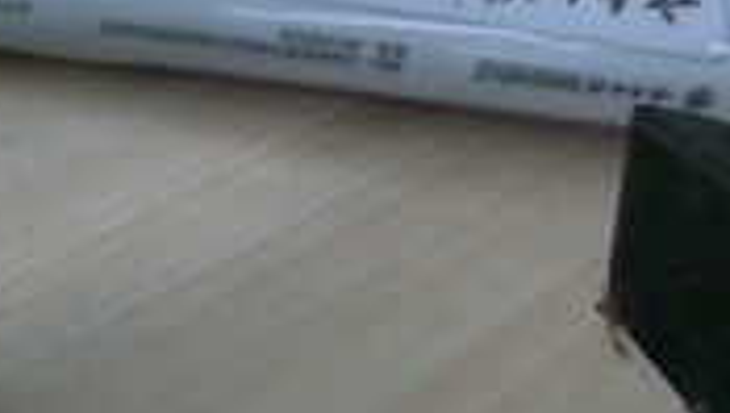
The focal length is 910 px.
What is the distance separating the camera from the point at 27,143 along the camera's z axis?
132 mm

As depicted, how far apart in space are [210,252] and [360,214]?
2.6 cm

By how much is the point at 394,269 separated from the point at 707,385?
0.061 metres

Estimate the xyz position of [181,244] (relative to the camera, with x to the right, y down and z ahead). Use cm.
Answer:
(-2.8, 0.6, 13.5)

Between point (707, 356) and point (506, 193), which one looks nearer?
point (707, 356)

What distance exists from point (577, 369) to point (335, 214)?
1.72 inches

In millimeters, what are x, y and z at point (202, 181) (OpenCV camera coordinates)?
(-26, -4, 140)

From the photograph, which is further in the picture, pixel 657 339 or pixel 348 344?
pixel 348 344

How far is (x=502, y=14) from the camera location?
0.467 feet

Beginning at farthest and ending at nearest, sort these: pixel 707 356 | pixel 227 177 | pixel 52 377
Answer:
pixel 227 177 > pixel 52 377 > pixel 707 356

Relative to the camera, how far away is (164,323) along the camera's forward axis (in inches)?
5.09

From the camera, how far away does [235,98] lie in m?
0.148

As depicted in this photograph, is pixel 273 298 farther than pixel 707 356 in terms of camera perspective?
Yes

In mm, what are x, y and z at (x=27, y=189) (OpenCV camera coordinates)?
(-50, -2, 129)

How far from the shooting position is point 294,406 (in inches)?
5.18

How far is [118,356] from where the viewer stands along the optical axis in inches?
4.92

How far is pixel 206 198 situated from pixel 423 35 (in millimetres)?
42

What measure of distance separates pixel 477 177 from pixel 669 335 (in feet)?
0.215

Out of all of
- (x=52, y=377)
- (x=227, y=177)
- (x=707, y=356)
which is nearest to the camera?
(x=707, y=356)

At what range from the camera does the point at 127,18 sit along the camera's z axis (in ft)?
0.427

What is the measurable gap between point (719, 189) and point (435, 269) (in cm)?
6.6

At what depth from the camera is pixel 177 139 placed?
14.1 centimetres

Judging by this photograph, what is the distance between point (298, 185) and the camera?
0.145 metres
